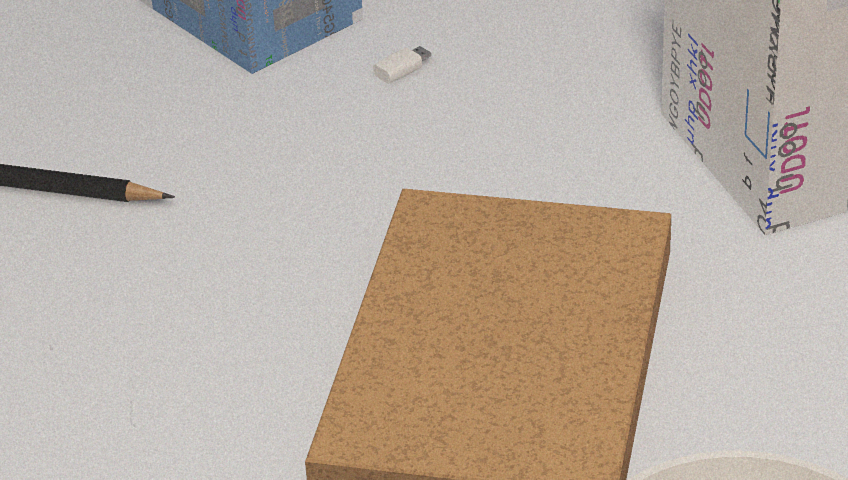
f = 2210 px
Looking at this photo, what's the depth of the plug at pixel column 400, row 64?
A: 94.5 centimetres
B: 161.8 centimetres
A: 94.5 centimetres
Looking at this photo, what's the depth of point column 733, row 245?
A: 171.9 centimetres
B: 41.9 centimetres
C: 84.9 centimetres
C: 84.9 centimetres
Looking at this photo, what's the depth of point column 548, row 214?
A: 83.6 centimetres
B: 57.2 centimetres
A: 83.6 centimetres
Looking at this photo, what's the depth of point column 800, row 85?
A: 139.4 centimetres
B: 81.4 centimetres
B: 81.4 centimetres
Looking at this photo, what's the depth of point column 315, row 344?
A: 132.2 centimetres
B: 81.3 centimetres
B: 81.3 centimetres
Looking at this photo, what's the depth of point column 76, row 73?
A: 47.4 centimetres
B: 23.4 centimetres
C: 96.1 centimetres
C: 96.1 centimetres
